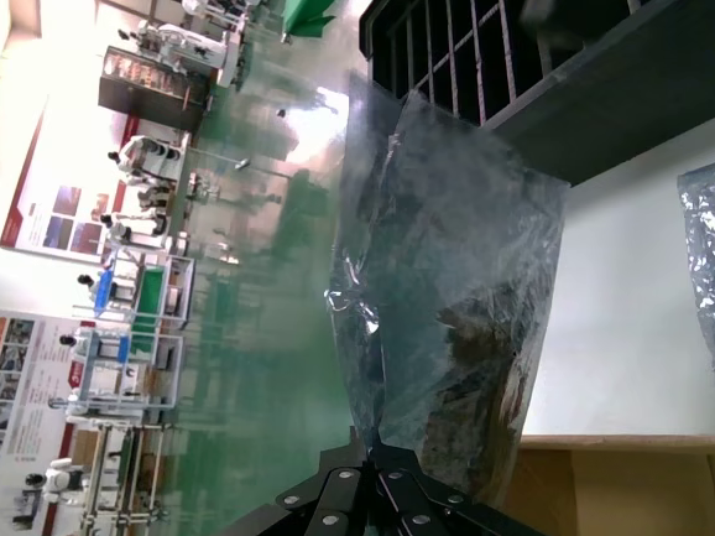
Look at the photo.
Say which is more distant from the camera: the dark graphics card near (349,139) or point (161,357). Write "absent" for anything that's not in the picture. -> absent
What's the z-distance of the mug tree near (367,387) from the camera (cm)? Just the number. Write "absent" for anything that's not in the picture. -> absent
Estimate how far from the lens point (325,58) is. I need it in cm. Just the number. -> 356.1
